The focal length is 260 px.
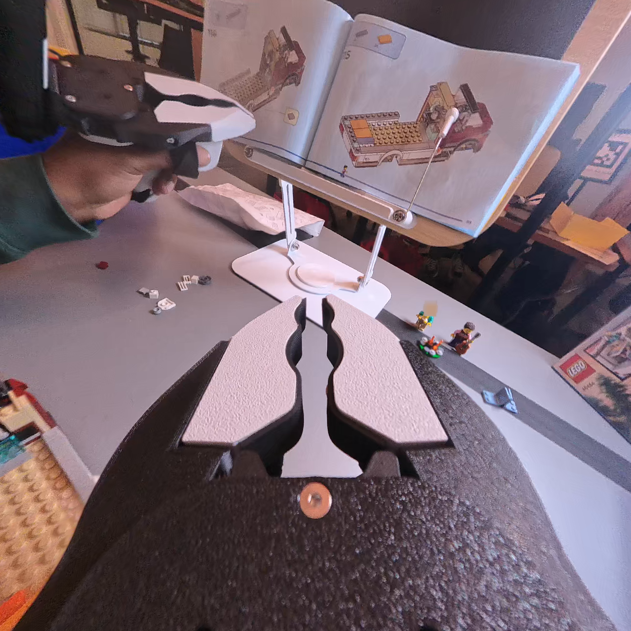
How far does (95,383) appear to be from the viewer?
23.0 centimetres

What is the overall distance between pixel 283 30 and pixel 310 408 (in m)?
0.367

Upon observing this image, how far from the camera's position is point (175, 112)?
0.219 meters

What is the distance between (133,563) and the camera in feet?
0.138

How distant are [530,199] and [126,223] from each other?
1673 mm

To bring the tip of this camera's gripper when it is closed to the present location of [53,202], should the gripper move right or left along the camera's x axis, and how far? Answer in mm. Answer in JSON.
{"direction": "left", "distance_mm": 218}

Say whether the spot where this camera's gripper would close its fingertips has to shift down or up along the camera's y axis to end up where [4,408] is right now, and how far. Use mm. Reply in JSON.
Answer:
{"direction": "down", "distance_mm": 62}

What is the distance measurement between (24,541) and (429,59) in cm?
42.8

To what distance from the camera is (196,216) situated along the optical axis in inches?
19.59

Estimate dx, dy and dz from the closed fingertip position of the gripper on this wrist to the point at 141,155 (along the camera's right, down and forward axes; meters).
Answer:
(-0.148, -0.128, 0.081)

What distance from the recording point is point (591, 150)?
81.1 cm

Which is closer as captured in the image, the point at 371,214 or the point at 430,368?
the point at 430,368

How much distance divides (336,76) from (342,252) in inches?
11.46

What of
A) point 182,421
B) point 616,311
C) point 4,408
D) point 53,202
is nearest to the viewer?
point 182,421

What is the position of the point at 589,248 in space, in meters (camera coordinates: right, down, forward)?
(1.218, -0.296, 1.177)

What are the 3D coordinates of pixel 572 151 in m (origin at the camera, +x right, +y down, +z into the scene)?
(1.096, -0.702, 1.130)

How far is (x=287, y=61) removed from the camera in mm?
259

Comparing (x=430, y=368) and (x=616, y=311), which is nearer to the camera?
(x=430, y=368)

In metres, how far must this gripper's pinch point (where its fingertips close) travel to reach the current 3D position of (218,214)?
0.439

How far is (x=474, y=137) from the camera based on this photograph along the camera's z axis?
0.225m

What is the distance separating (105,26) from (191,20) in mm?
3131

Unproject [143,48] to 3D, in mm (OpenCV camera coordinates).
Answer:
(-2131, -3310, 3285)

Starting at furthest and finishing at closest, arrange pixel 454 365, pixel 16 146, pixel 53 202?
1. pixel 16 146
2. pixel 454 365
3. pixel 53 202

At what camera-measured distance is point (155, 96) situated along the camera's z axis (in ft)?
0.744

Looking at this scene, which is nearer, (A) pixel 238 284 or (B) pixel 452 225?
(B) pixel 452 225

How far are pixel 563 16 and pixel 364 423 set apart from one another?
0.319m

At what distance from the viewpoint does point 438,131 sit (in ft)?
0.773
